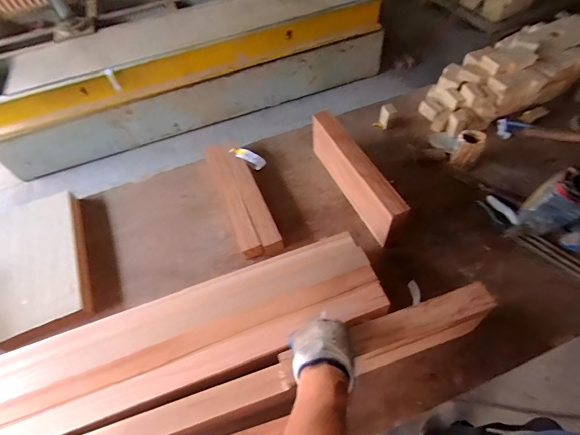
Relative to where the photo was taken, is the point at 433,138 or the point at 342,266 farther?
the point at 433,138

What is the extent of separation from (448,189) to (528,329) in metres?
0.344

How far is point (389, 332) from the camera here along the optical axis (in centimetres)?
55.3

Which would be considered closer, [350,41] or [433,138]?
[433,138]

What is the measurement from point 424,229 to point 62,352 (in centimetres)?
78.4

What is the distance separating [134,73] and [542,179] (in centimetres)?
177.5

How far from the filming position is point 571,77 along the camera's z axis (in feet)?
2.943

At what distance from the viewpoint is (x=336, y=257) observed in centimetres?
67.8

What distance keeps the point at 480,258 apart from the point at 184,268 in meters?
0.668

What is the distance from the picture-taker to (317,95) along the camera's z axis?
174.2 centimetres

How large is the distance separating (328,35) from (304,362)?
1586mm

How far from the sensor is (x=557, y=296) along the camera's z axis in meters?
0.705

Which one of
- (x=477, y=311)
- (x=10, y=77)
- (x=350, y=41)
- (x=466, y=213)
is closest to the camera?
(x=477, y=311)

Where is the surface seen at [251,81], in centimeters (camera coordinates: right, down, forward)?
(-21.1, -74.5, 182.3)

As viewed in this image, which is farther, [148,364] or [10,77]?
[10,77]

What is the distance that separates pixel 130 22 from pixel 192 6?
367 mm

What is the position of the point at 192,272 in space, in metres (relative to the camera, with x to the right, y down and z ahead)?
(-0.226, 0.128, 0.773)

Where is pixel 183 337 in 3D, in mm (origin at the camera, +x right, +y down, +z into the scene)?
(-197, 221, 612)

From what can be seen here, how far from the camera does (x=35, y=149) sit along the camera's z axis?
177.0 cm

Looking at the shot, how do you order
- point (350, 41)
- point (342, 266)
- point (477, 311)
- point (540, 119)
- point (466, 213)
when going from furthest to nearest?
point (350, 41)
point (540, 119)
point (466, 213)
point (342, 266)
point (477, 311)

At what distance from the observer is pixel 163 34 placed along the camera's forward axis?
2007 mm

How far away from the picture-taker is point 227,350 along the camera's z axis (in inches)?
23.72

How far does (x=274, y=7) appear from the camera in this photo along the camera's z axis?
67.01 inches
